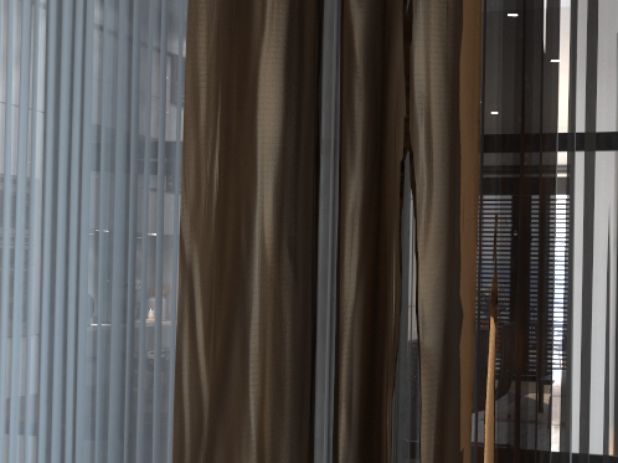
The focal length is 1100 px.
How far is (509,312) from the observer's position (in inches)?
60.0

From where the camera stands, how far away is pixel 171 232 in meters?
1.74

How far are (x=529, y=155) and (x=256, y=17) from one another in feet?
1.39

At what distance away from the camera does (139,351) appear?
1.72 meters

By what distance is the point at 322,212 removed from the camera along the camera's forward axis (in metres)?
1.63

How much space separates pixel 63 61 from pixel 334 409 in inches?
28.5

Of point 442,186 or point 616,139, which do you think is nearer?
point 442,186

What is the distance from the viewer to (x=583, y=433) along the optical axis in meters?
1.47

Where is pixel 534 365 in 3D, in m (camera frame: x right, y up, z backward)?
(0.31, -0.19, -1.51)

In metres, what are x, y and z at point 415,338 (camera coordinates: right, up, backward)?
(0.15, -0.15, -1.55)

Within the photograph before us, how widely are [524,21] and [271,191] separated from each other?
0.42 metres

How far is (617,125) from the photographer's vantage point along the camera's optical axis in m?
1.72

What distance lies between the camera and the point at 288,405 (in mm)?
1547

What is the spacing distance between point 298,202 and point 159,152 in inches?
11.0

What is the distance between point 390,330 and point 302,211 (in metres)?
0.21

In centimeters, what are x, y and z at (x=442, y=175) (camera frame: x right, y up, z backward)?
(18, 8, -151)

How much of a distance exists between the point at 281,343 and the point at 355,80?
1.27 feet

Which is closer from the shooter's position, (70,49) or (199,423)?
(199,423)

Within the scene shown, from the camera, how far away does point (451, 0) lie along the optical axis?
1525 mm

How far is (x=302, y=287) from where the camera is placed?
61.2 inches

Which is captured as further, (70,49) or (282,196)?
(70,49)
